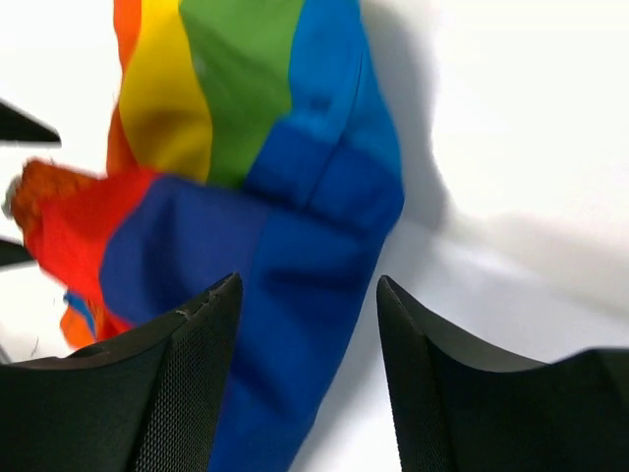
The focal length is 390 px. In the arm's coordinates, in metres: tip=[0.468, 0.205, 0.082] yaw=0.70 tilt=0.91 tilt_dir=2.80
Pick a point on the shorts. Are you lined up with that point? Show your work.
Shorts: at (285, 246)
Going straight down, the gripper lands at: (349, 268)
Gap right in the image ≈ -0.021 m
Gap up in the image ≈ 0.011 m
Image right, in the arm's axes = (cos(yaw), sin(yaw)) = (cos(0.70), sin(0.70)) = (0.765, 0.644)
Image up, in the arm's axes = (-sin(yaw), cos(yaw)) = (-0.644, 0.765)
Move = gap right · image right + gap up · image up = -0.021 · (0.765, 0.644) + 0.011 · (-0.644, 0.765) = (-0.023, -0.005) m
New position = tip + move = (0.468, 0.205) + (-0.023, -0.005) = (0.445, 0.200) m
Distance to move = √((-0.023)² + (-0.005)²) = 0.024 m
Lined up (within 0.02 m)? 0.024 ≥ 0.02, so no
